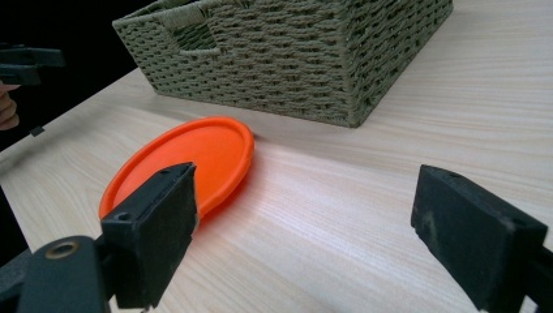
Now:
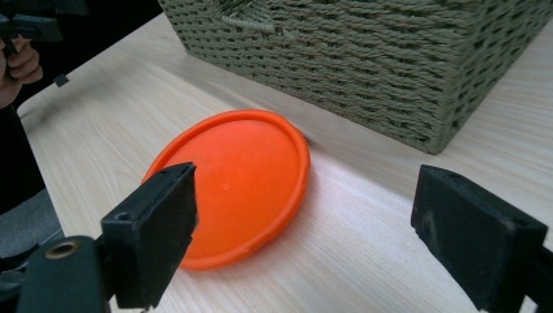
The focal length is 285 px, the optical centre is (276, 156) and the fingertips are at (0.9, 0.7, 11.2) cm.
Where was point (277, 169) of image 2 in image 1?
[228, 157]
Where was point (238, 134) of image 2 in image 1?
[196, 139]
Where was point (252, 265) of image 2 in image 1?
[206, 234]
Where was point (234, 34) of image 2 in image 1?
[191, 64]
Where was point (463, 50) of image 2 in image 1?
[344, 30]
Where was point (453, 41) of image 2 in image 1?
[334, 25]
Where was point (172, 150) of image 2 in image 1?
[135, 161]
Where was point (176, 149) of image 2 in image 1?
[140, 159]
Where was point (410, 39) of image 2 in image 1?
[310, 32]
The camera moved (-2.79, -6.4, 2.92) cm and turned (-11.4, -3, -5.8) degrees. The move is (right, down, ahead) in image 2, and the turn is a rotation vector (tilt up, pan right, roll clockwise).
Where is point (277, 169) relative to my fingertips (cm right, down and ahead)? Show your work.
Same point in image 1: (228, 157)
Lens distortion: small
Corrected for the turn = (228, 157) rotated by (11.4, 3, 5.8) degrees = (245, 96)
Shift in y = 96 - 169 = -73 px
Pixels from centre = 96 - 156 = -60 px
Depth = (focal length * move down - pixels from centre * move ahead) / shift = (285 * (-6.4) - (-60) * 2.92) / (-73) = (-1824 - (-175.2)) / (-73) = -1648.8 / (-73) = 22.6 cm
Right of the camera = (x - centre x) * depth / focal length = (277 - 276) * 22.6 / 285 = 0.1 cm
Down from the camera = (y - centre y) * depth / focal length = (169 - 156) * 22.6 / 285 = 1.0 cm
From the fingertips = (right, down, depth) - fingertips = (0.1, 1.0, 22.6) - (0.9, 0.7, 11.2) = (-0.8, 0.3, 11.4) cm
Is that point where the fingertips would close? no
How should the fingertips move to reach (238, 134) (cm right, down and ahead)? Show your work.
Same point in image 1: (196, 139)
Lens distortion: small
Corrected for the turn = (196, 139) rotated by (11.4, 3, 5.8) degrees = (214, 74)
Shift in y = 74 - 134 = -60 px
Pixels from centre = 74 - 156 = -82 px
Depth = (focal length * move down - pixels from centre * move ahead) / shift = (285 * (-6.4) - (-82) * 2.92) / (-60) = (-1824 - (-239.44)) / (-60) = -1584.56 / (-60) = 26.4 cm
Right of the camera = (x - centre x) * depth / focal length = (238 - 276) * 26.4 / 285 = -3.5 cm
Down from the camera = (y - centre y) * depth / focal length = (134 - 156) * 26.4 / 285 = -2.0 cm
From the fingertips = (right, down, depth) - fingertips = (-3.5, -2.0, 26.4) - (0.9, 0.7, 11.2) = (-4.4, -2.7, 15.2) cm
Is that point where the fingertips would close? no
